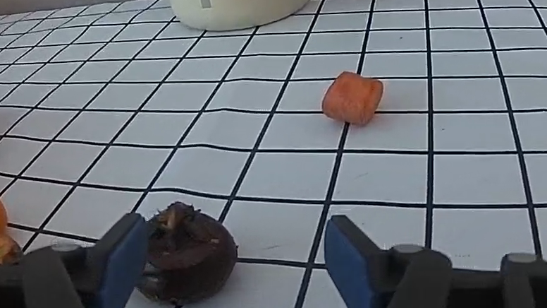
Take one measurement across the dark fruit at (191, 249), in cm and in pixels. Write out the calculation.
Actual size ≈ 3.9 cm
Edge pixels: (180, 306), (199, 210)
Size in pixels = √((199 − 180)² + (306 − 210)²) = 98 px
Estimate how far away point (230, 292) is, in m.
0.199
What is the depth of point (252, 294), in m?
0.196
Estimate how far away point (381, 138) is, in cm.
27.0
